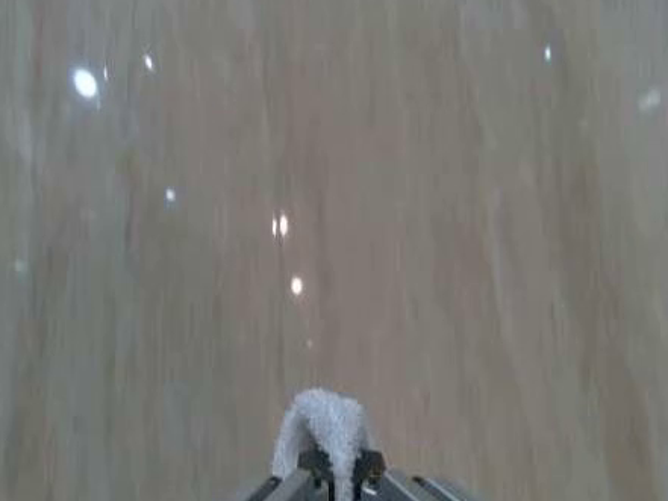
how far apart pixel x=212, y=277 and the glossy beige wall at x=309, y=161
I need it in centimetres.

8

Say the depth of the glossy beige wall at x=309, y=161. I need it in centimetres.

31

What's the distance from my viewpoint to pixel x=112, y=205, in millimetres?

294

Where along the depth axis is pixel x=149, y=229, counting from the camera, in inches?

11

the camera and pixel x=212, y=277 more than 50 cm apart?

No.

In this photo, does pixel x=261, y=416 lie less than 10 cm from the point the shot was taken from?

No.

